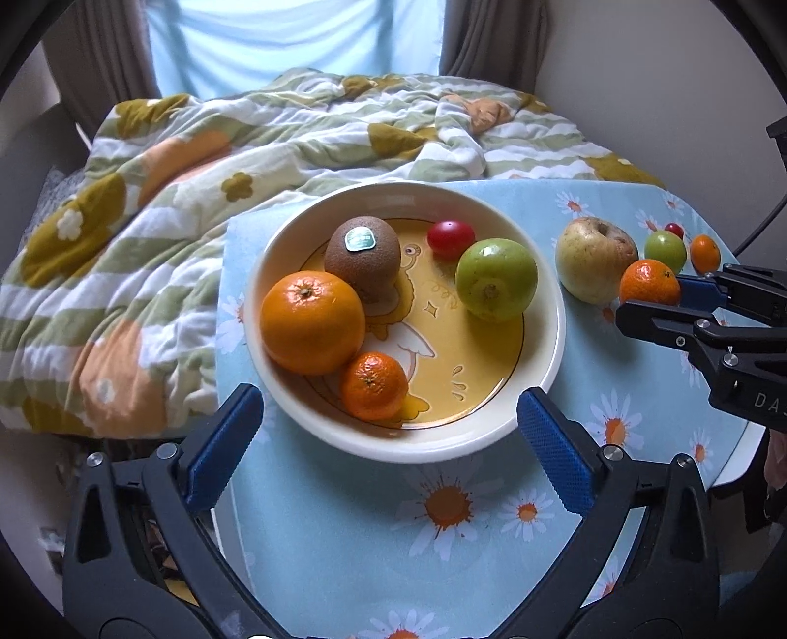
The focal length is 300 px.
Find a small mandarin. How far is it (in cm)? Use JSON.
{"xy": [375, 385], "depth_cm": 14.3}
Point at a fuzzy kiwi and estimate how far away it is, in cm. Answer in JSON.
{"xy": [363, 258], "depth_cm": 17.8}
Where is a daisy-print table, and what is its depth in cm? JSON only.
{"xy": [345, 541], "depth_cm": 12.7}
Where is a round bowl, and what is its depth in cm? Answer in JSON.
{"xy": [541, 354], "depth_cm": 16.5}
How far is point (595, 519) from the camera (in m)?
0.04
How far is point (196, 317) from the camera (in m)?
0.37
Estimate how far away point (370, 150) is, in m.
0.60
